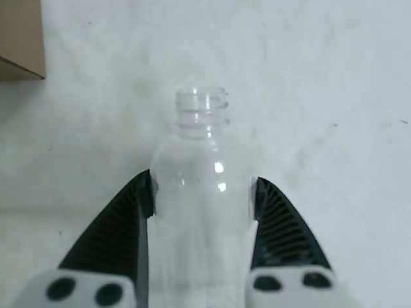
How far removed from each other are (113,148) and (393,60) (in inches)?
6.57

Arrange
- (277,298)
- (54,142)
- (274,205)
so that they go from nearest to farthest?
(277,298)
(274,205)
(54,142)

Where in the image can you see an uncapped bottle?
[200,148]

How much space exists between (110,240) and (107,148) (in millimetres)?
73

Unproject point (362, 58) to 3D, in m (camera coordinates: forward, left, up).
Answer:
(0.168, -0.091, 0.055)

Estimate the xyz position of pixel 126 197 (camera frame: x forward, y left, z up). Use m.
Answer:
(0.119, 0.032, -0.017)

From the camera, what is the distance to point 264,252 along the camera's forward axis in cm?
9.1

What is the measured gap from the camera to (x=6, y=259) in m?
0.16

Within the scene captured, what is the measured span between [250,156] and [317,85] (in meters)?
0.06

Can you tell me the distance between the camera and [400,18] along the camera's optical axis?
16.9 cm

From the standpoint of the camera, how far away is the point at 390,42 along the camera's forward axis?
16.9 centimetres

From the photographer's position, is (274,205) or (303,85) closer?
(274,205)

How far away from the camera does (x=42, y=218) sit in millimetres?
157

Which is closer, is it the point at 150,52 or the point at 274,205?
the point at 274,205

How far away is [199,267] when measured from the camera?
0.492 feet

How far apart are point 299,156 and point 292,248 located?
0.08 metres

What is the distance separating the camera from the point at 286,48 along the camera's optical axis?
16.4 centimetres

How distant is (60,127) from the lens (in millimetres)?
156
